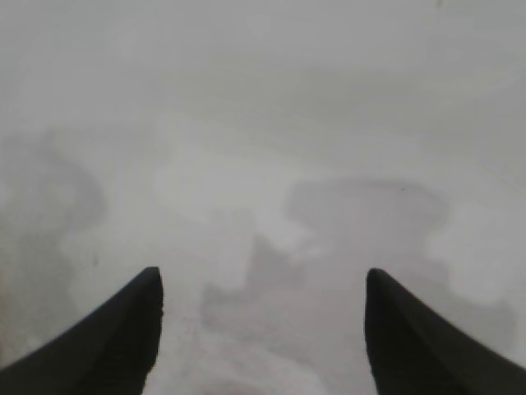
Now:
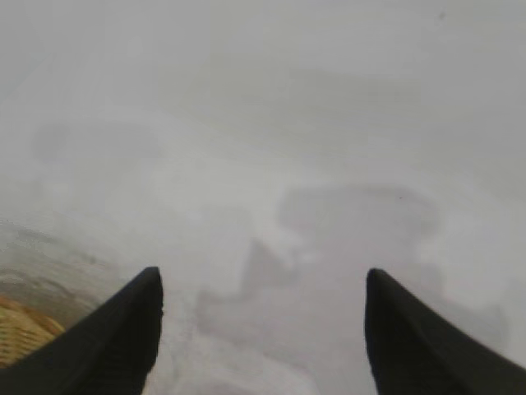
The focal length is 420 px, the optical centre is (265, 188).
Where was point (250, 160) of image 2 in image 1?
[250, 157]
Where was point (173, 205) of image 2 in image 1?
[173, 204]
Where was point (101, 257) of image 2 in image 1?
[103, 258]
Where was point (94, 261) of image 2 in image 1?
[96, 262]
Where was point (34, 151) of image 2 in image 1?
[33, 153]
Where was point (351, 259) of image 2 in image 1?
[354, 255]
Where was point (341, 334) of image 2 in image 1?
[345, 330]
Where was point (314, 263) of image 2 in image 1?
[316, 260]
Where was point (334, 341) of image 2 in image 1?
[339, 337]
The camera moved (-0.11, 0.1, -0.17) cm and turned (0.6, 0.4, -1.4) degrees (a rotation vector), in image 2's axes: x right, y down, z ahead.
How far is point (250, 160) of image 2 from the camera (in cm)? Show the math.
Match in image 1: (250, 157)
Lens distortion: small
With the camera's turn undone = (250, 157) rotated by (-0.6, -0.4, 1.4) degrees = (248, 161)
Shift in x = 248 − 250 = -2 px, too small to triangulate
Depth ≈ 25.4 cm
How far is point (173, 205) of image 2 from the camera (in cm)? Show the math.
Match in image 1: (173, 204)
Lens distortion: small
With the camera's turn undone = (173, 204) rotated by (-0.6, -0.4, 1.4) degrees = (169, 206)
Shift in x = 169 − 173 = -4 px, too small to triangulate
Depth ≈ 25.9 cm
